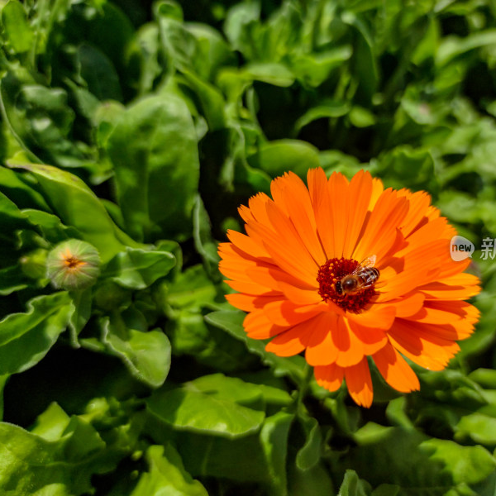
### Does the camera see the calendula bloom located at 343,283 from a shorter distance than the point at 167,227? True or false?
true

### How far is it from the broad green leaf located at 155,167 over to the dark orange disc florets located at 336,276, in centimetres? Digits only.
6.2

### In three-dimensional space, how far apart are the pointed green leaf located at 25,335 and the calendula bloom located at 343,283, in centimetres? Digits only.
8.3

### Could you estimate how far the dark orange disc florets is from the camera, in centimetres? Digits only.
22.9

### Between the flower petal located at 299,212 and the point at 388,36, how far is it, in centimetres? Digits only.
10.7

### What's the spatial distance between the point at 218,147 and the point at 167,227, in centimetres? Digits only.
3.1

